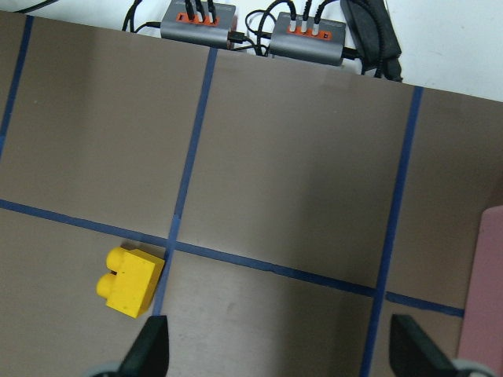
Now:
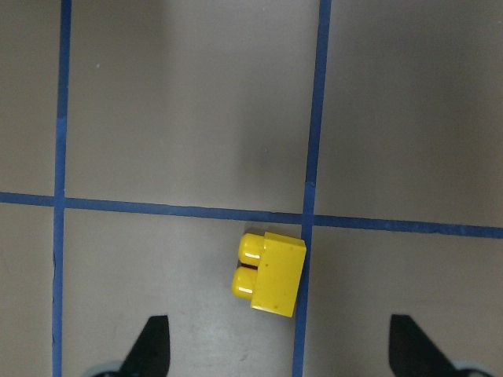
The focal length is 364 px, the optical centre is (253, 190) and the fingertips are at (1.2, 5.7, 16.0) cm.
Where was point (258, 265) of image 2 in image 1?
[117, 271]
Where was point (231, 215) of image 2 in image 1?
[112, 231]
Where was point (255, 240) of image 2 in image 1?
[119, 252]
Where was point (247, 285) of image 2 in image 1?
[107, 287]
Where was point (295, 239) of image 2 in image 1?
[156, 257]
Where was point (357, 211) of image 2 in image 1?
[211, 244]
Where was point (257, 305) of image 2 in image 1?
[110, 305]
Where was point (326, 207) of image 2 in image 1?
[187, 237]
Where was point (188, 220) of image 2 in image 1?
[78, 229]
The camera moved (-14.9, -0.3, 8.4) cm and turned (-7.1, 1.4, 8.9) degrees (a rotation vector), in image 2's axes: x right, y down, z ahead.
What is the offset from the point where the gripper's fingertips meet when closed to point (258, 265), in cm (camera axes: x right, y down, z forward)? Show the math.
In image 1: (117, 271)
Lens distortion: small
Without the rotation = (117, 271) rotated by (7.1, -1.4, -8.9) degrees = (121, 246)
Shift in x = 121 - 258 = -137 px
Pixels from centre = 121 - 253 = -132 px
Depth = (focal length · move right - pixels from centre · move ahead) / shift = (364 · (-14.9) - (-132) · 8.4) / (-137) = (-5423.6 - (-1108.8)) / (-137) = -4314.8 / (-137) = 31.5 cm
Right of the camera = (x - centre x) · depth / focal length = (258 - 253) · 31.5 / 364 = 0.4 cm
Down from the camera = (y - centre y) · depth / focal length = (265 - 190) · 31.5 / 364 = 6.5 cm
Offset = (right, down, depth) - fingertips = (0.4, 6.5, 31.5) - (1.2, 5.7, 16.0) = (-0.8, 0.8, 15.5) cm
If I closed now, would that point be between the fingertips? no
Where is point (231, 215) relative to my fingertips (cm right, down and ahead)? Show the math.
In image 1: (112, 231)
Lens distortion: small
Without the rotation = (112, 231) rotated by (7.1, -1.4, -8.9) degrees = (108, 208)
Shift in x = 108 - 231 = -123 px
Pixels from centre = 108 - 253 = -145 px
Depth = (focal length · move right - pixels from centre · move ahead) / shift = (364 · (-14.9) - (-145) · 8.4) / (-123) = (-5423.6 - (-1218)) / (-123) = -4205.6 / (-123) = 34.2 cm
Right of the camera = (x - centre x) · depth / focal length = (231 - 253) · 34.2 / 364 = -2.1 cm
Down from the camera = (y - centre y) · depth / focal length = (215 - 190) · 34.2 / 364 = 2.3 cm
Offset = (right, down, depth) - fingertips = (-2.1, 2.3, 34.2) - (1.2, 5.7, 16.0) = (-3.3, -3.4, 18.2) cm
If I closed now, would that point be between the fingertips? no
